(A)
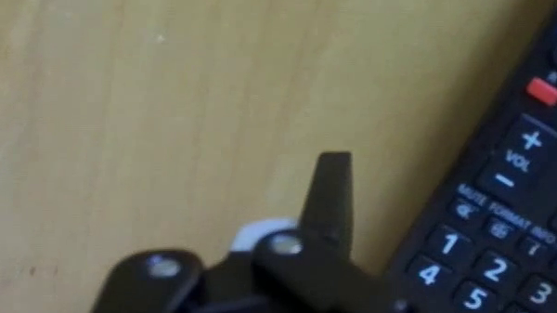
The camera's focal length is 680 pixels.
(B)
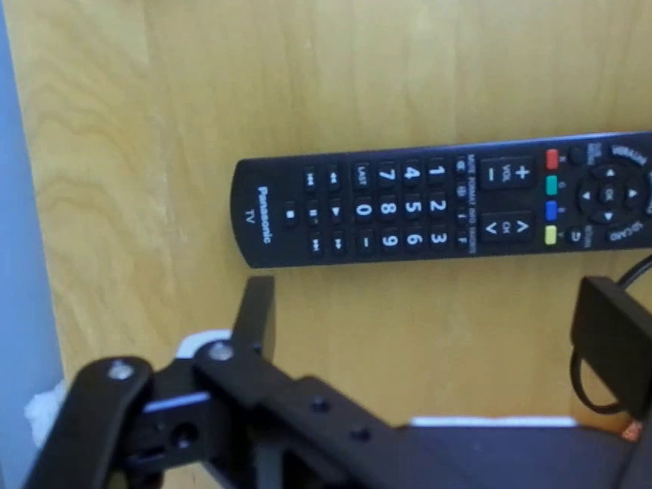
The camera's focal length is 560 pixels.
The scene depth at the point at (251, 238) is 10.4 in.
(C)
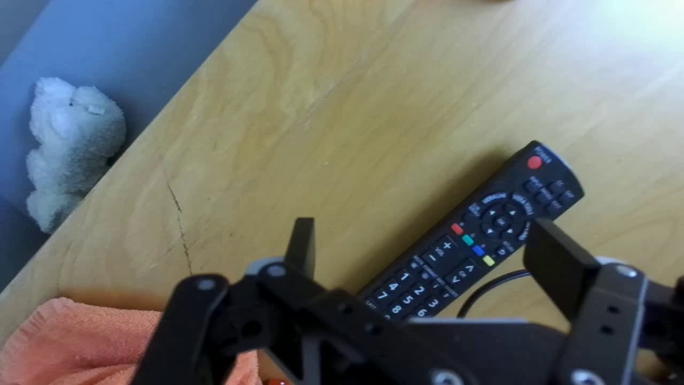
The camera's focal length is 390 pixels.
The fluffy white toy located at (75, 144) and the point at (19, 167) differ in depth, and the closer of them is the fluffy white toy located at (75, 144).
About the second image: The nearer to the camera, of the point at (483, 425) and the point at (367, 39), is the point at (483, 425).
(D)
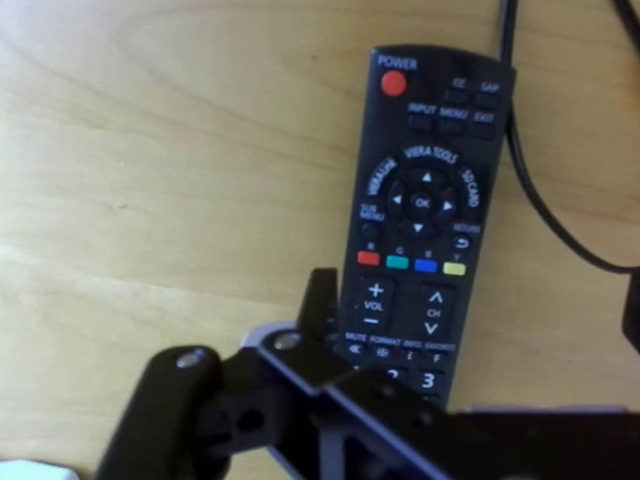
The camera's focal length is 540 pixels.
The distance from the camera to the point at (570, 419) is 3.5 in.
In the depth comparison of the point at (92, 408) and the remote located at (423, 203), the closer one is the remote located at (423, 203).
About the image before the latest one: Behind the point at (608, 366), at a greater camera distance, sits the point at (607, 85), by 7.2 in.
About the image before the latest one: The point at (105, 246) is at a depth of 11.6 in.
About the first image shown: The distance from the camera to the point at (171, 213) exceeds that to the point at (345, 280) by 4.9 in.
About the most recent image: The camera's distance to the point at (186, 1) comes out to 8.1 in.
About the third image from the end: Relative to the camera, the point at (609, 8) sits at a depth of 9.7 in.
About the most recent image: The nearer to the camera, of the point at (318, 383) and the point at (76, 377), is the point at (318, 383).
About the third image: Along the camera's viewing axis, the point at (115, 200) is 11.2 in out.
